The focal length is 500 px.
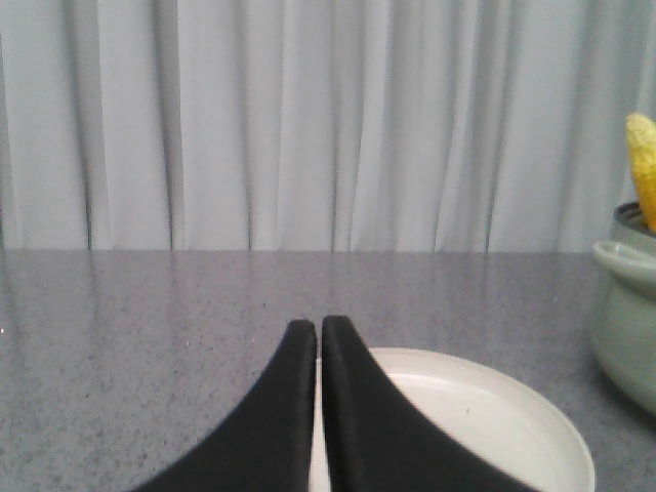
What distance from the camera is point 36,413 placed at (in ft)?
1.20

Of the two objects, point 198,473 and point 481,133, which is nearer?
point 198,473

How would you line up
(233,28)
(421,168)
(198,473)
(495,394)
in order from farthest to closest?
(421,168) > (233,28) > (495,394) > (198,473)

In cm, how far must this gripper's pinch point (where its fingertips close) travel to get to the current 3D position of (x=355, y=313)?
43.4

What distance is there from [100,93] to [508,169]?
23.79 inches

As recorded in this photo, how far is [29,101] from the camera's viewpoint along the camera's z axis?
2.353 feet

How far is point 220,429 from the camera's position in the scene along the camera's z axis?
0.07 metres

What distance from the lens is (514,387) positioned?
357 mm

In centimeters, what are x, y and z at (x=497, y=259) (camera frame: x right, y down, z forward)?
(26.8, 5.3, 75.0)

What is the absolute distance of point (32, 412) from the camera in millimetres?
366

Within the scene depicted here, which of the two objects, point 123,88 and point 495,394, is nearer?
point 495,394

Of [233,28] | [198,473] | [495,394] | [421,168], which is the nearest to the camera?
[198,473]

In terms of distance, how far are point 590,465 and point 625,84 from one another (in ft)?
2.11

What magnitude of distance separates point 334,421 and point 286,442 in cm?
1.6

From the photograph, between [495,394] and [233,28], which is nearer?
[495,394]

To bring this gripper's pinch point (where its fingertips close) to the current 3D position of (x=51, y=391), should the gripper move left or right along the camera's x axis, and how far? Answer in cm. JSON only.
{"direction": "left", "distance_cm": 20.4}

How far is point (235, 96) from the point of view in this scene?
0.73m

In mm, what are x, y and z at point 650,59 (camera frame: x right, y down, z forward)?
(467, -229, 711)

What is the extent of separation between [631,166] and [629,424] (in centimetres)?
18.2

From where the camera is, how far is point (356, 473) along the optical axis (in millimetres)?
61

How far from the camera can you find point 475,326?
51.9 centimetres

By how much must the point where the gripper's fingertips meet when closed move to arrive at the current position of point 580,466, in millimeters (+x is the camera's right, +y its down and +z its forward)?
(146, 104, 161)

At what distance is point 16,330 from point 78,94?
14.96 inches

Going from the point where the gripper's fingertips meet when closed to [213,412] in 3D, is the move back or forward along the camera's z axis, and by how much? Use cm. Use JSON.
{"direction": "forward", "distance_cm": 24.7}

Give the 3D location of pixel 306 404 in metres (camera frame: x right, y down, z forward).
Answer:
(-0.001, 0.028, 0.080)

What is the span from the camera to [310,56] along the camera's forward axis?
0.71m

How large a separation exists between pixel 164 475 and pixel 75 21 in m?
0.79
